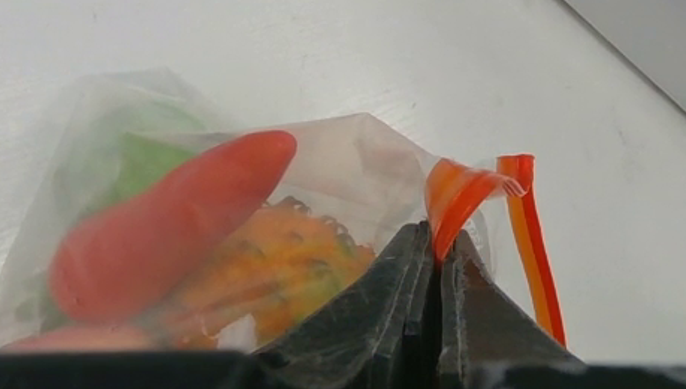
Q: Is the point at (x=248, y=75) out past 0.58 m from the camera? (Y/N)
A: N
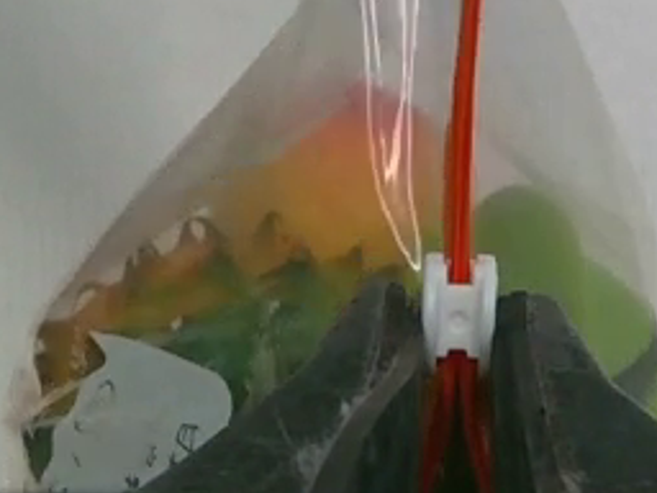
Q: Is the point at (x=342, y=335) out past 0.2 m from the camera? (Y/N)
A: N
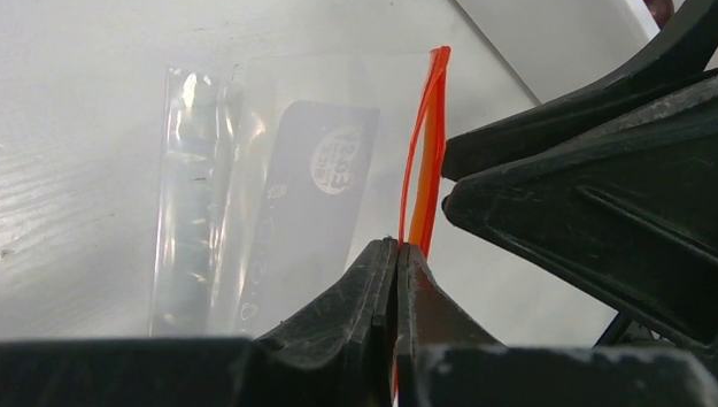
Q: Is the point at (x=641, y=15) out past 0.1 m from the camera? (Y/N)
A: Y
